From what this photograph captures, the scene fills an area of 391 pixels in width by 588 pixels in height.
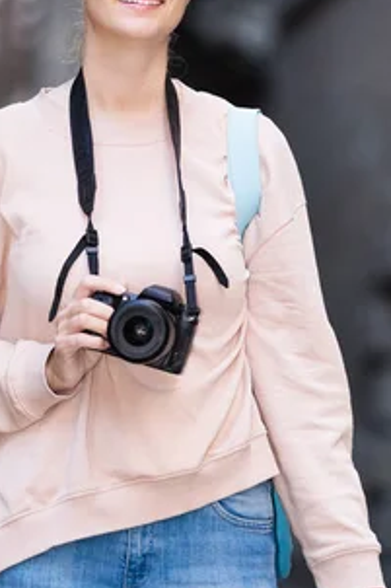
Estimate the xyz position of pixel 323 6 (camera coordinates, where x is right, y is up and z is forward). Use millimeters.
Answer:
(688, 1538, 19354)

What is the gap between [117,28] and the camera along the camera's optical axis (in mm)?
4206

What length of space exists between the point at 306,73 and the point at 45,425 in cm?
1580

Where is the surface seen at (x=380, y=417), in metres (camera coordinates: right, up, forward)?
(0.90, -0.60, 17.56)

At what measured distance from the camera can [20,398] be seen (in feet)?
13.2

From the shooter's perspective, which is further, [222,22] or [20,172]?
[222,22]

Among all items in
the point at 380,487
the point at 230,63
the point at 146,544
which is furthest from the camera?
the point at 230,63

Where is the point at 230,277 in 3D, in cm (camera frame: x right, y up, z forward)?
(4, 2, 410)

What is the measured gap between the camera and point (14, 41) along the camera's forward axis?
3026cm

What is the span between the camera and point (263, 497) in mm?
4113

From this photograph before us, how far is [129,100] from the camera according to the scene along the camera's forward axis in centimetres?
427

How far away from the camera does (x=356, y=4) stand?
60.6 feet

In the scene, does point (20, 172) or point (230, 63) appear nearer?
point (20, 172)

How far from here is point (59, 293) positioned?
408 centimetres

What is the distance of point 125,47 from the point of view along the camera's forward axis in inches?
167

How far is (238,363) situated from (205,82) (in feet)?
55.5

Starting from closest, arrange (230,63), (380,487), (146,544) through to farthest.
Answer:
(146,544)
(380,487)
(230,63)

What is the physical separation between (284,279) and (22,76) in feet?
82.9

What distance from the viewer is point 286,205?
427cm

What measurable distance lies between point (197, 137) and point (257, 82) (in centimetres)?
1645

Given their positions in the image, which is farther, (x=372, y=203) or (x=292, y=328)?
(x=372, y=203)

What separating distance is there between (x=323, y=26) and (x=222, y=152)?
49.7 feet

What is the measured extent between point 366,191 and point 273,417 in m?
13.9
